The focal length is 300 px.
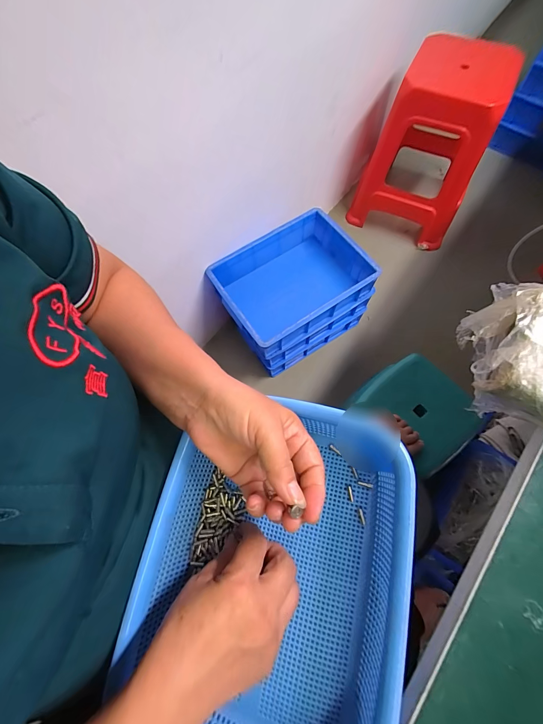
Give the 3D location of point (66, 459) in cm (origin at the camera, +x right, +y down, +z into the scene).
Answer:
(-10.3, 4.9, 14.9)

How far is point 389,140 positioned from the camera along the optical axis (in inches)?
39.56

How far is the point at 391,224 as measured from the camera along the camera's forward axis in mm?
1234

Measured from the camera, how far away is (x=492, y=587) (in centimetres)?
22.5

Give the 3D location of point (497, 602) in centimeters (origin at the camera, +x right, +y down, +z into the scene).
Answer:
(16.9, 17.9, 22.2)

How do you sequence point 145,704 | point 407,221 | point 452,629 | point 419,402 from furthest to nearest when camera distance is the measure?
point 407,221
point 419,402
point 452,629
point 145,704

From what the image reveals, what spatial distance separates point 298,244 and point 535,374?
0.853 metres

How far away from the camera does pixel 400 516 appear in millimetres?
227

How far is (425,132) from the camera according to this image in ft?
3.968

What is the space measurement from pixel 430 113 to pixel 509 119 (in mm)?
813

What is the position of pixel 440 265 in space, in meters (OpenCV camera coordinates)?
(0.700, -0.401, 1.236)

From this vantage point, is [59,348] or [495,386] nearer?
[59,348]

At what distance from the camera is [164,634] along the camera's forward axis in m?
0.210

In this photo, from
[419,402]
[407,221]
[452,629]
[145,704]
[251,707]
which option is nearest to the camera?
[145,704]

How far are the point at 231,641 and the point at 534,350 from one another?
0.322m

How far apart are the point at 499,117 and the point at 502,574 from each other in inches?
47.21

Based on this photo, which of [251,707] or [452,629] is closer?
[452,629]

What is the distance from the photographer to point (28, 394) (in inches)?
5.60

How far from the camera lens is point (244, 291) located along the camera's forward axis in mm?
947

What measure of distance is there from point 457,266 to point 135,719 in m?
1.441

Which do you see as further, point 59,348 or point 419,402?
point 419,402

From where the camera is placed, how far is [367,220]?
1.250 meters

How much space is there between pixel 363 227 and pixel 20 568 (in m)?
1.428
